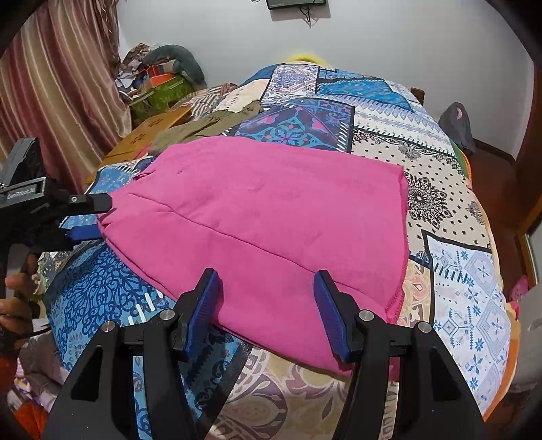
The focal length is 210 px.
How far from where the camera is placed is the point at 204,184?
175 millimetres

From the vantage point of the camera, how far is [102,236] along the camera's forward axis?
16.0 cm

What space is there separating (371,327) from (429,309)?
0.120 metres

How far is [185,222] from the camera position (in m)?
0.150

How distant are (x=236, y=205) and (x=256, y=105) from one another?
380 millimetres

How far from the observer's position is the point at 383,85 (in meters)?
0.438

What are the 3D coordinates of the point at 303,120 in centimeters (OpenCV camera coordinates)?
(7.1, -18.9, 33.9)

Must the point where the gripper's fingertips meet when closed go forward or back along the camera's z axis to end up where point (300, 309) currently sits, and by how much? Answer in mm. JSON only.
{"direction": "back", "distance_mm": 23}

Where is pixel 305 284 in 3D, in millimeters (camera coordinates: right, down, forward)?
(24, 35, 117)

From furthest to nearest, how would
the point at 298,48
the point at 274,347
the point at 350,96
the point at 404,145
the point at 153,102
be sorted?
the point at 153,102
the point at 298,48
the point at 350,96
the point at 404,145
the point at 274,347

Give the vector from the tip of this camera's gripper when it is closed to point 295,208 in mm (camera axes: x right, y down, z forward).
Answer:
(22, -49, 25)

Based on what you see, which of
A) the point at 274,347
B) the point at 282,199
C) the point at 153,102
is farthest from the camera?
the point at 153,102

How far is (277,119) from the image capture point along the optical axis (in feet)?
1.149

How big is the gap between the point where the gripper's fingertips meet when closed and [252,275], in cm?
1.2

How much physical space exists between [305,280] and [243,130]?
1.036 feet

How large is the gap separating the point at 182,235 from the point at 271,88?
2.165 ft

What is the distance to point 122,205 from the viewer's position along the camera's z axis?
16.9cm

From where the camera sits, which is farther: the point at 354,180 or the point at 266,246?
the point at 354,180

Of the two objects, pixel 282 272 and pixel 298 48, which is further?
pixel 298 48

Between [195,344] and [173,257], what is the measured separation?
7.7cm

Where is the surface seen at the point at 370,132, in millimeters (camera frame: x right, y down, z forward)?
(193, -168, 318)

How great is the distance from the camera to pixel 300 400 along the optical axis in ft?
0.258

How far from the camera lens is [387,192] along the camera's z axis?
0.158m

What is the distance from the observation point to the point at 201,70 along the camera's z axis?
1.391m

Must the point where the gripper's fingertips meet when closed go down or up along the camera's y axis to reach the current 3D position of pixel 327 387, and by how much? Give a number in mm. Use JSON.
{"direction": "down", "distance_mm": 52}

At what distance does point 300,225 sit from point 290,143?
218 millimetres
